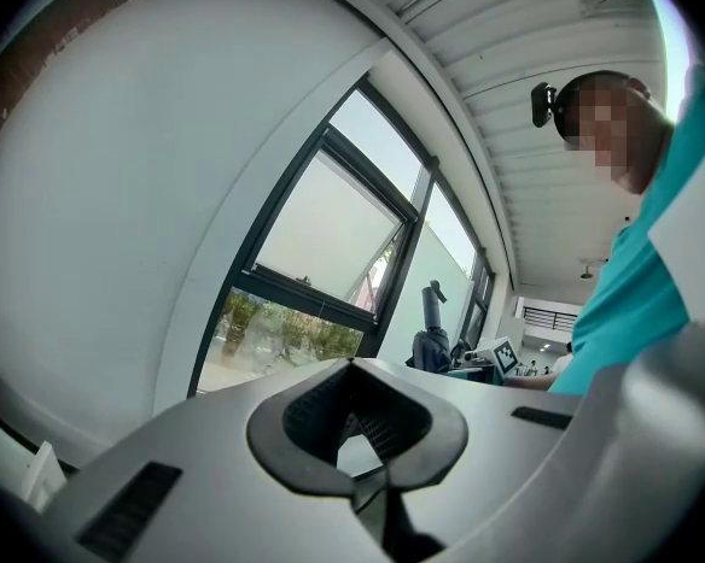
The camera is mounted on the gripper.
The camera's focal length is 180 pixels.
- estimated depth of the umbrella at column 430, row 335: 0.322 meters.
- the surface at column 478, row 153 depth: 1.184 meters.
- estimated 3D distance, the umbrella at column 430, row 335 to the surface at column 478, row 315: 3.007 meters.
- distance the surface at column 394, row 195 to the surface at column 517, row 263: 3.072 meters.
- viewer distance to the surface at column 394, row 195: 1.090 meters.
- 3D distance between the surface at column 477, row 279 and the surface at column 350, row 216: 2.118 meters.
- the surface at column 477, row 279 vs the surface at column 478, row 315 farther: The surface at column 478, row 315.
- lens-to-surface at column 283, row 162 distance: 0.446 meters.
